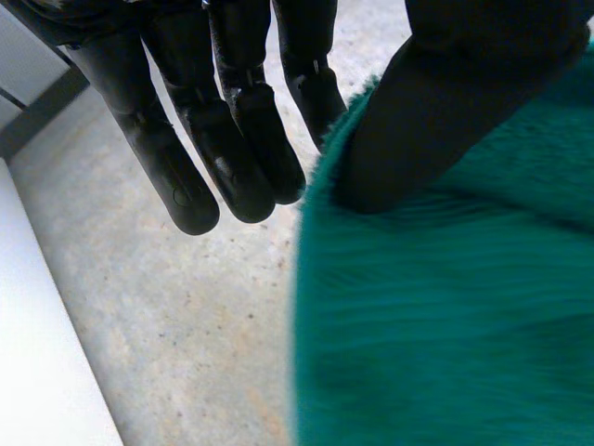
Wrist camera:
### Guess how far the spot at pixel (51, 323) is from the lens. I need it in mm.
about 724 millimeters

### Range to the spot at pixel (226, 404)? I need it in mm.
about 577 millimeters

### Estimate the extra distance from the camera to the spot at pixel (338, 16) compared with the spot at pixel (200, 366). I need it in mm.
about 277 millimeters

### How much farther away does the spot at pixel (111, 124) sit than the spot at pixel (252, 262)? I need it in mm.
about 377 millimeters

